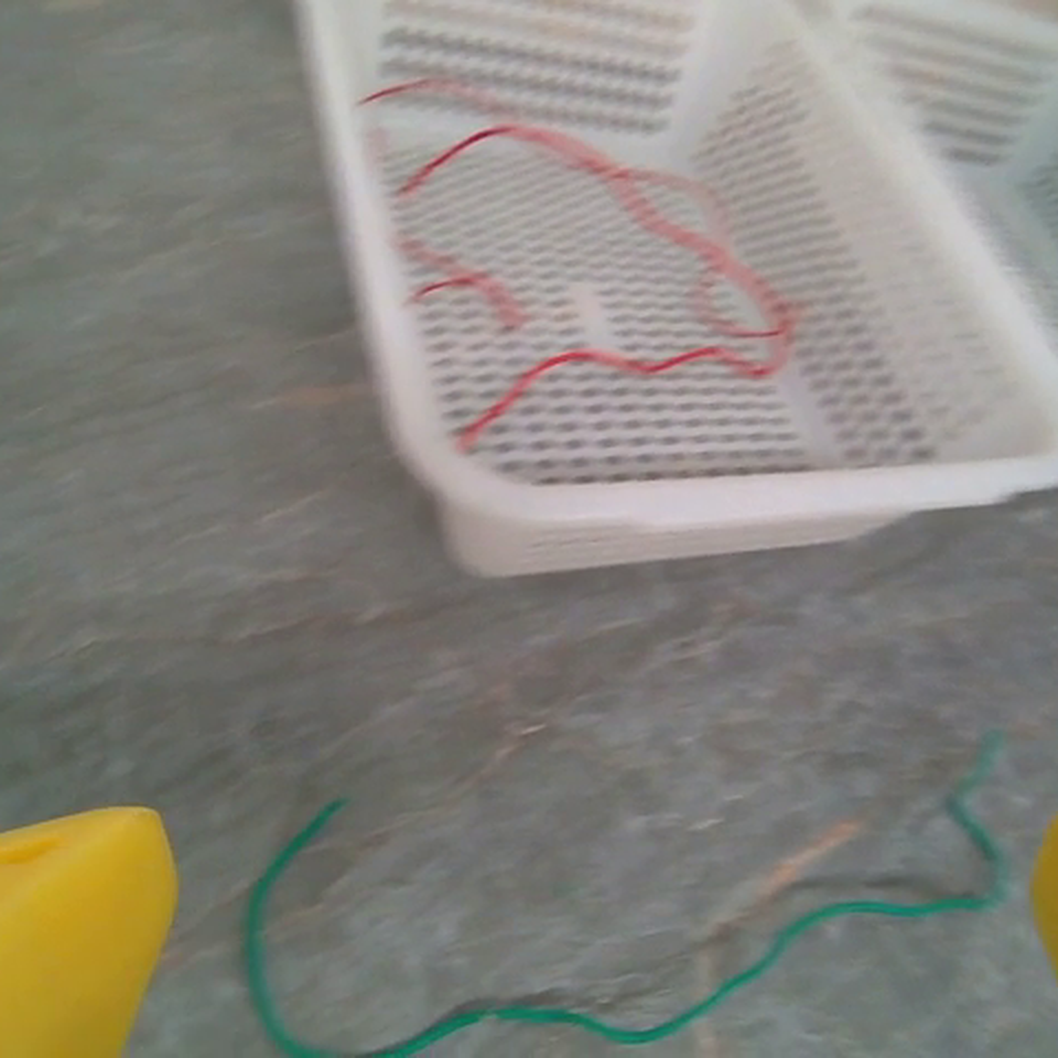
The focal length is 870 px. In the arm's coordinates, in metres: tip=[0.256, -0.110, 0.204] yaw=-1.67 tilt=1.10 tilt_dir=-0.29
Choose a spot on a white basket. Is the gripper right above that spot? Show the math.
White basket: at (918, 402)
Where the gripper would land: (377, 1031)
Gap right in the picture: about 0.193 m
Gap up in the picture: about 0.241 m
Picture right, in the arm's axes = (cos(yaw), sin(yaw)) = (cos(-1.67), sin(-1.67)) = (-0.099, -0.995)
Picture up, in the arm's axes = (-sin(yaw), cos(yaw)) = (0.995, -0.099)
Move = gap right * picture right + gap up * picture up = 0.193 * (-0.099, -0.995) + 0.241 * (0.995, -0.099) = (0.221, -0.216) m
Target = tip + move = (0.256, -0.110) + (0.221, -0.216) = (0.477, -0.326) m
Length of the move = sqrt(0.221^2 + (-0.216)^2) = 0.309 m
Lined up (within 0.02 m)? 0.309 >= 0.02, so no
